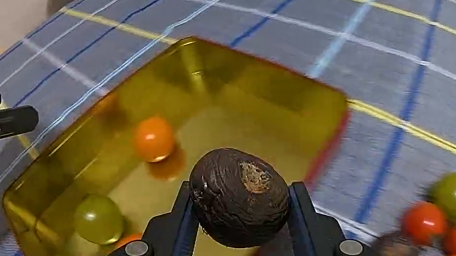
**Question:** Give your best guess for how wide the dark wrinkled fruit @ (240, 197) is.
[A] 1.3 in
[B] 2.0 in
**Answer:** A

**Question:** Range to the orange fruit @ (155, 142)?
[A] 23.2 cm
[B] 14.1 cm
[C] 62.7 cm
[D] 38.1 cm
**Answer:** A

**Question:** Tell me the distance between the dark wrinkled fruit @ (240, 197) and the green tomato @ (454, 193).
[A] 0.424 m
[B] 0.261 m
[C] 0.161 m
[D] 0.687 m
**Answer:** C

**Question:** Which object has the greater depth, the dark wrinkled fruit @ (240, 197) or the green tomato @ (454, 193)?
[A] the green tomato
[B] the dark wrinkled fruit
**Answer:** A

